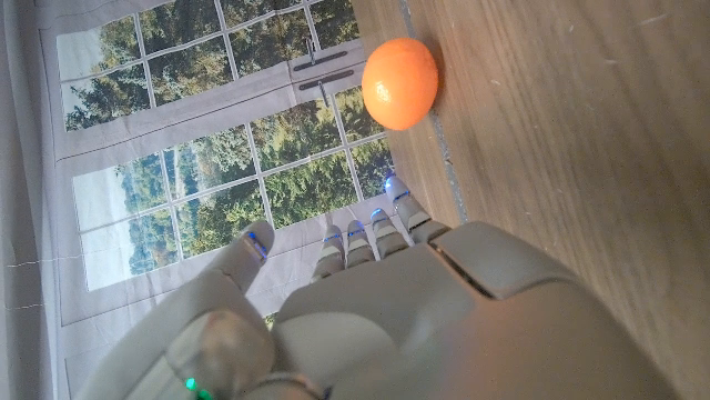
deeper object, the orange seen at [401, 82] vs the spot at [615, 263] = the orange seen at [401, 82]
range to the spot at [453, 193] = 26.8 centimetres
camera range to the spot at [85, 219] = 52.4 centimetres
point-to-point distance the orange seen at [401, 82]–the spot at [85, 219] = 68.6 centimetres
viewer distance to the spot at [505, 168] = 17.4 centimetres
